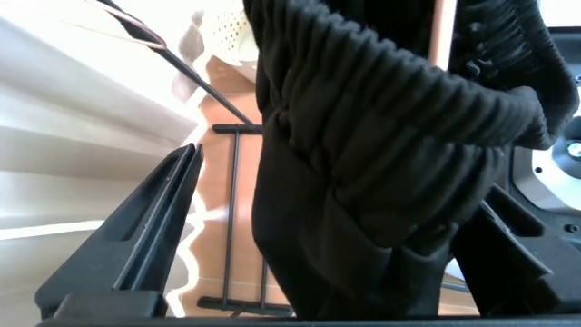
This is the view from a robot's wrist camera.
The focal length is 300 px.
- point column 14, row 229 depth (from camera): 23.6 inches
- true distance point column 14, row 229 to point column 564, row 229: 36.0 inches
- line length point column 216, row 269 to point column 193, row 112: 27.1 inches
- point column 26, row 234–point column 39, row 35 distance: 16.9 inches
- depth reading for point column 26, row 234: 24.5 inches
